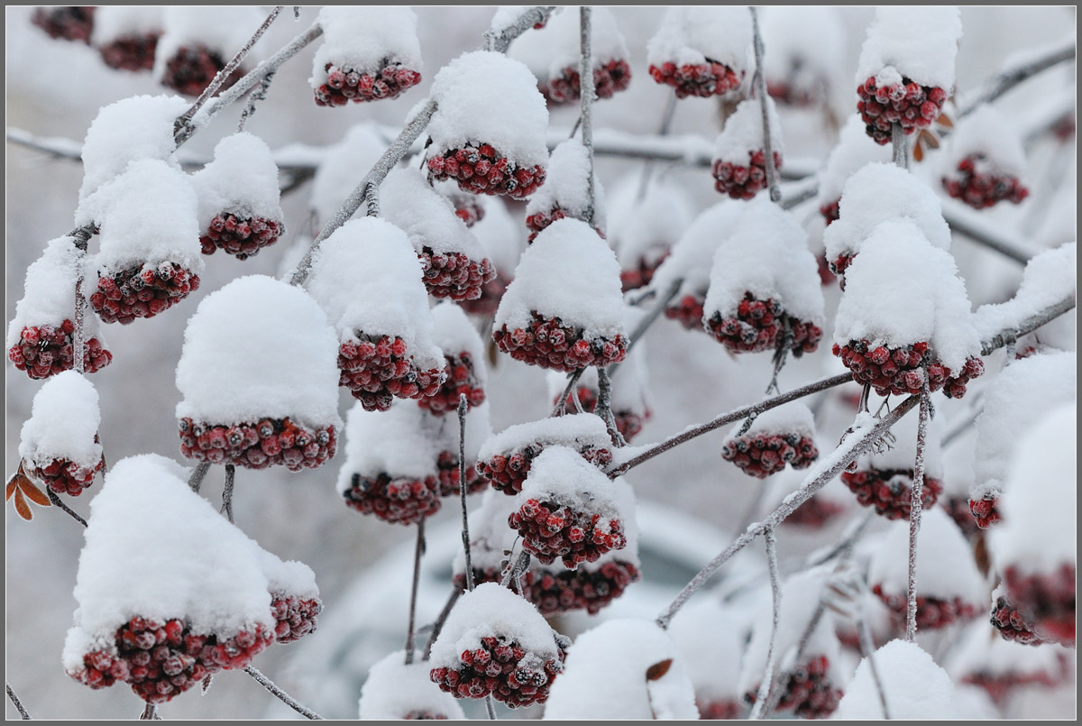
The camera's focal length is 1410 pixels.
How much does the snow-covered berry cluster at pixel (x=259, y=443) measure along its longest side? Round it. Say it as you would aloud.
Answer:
Seven centimetres
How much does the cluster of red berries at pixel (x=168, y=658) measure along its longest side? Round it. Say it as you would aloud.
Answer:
Nine centimetres
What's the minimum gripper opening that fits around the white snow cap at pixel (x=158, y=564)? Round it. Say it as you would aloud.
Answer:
Eight centimetres
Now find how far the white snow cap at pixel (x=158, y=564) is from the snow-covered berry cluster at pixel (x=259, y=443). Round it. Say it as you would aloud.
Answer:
Seven centimetres
